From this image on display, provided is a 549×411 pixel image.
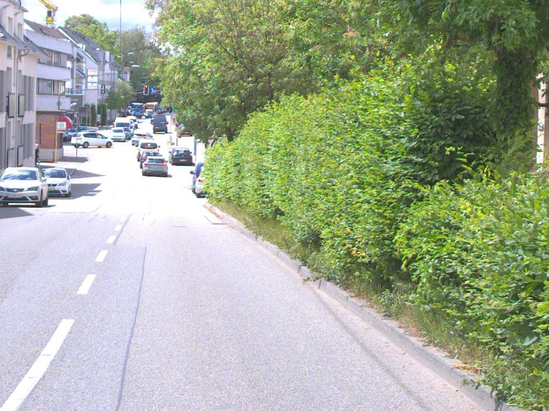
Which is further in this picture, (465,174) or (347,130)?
(347,130)

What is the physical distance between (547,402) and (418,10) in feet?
16.7

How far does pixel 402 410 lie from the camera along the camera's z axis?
9.10m

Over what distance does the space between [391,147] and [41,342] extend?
4552 mm

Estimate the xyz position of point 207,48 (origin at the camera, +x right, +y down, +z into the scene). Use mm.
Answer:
(-2286, -5355, 48973)

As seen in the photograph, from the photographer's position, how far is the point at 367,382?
33.6 feet

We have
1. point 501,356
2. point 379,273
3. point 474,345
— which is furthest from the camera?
point 379,273

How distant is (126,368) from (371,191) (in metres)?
4.86

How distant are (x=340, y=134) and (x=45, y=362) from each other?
25.8ft

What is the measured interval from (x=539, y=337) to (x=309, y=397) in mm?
1778

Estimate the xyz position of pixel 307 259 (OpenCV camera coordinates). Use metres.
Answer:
(0.50, 0.82, 21.64)

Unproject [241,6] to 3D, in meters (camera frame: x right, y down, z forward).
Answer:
(-0.99, -5.86, 42.18)

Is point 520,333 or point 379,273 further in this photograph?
point 379,273

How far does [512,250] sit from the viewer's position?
8.79 meters

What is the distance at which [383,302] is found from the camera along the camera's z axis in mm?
14850

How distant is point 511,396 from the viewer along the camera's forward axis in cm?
883

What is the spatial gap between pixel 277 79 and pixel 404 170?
93.6 ft

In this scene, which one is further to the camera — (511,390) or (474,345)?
(474,345)

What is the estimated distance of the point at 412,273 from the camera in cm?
1422

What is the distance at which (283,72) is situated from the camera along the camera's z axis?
43621 mm

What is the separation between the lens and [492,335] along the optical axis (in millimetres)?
10602

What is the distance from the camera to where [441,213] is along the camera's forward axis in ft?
38.7

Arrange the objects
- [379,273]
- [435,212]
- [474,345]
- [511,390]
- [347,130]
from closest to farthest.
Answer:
[511,390] < [474,345] < [435,212] < [379,273] < [347,130]
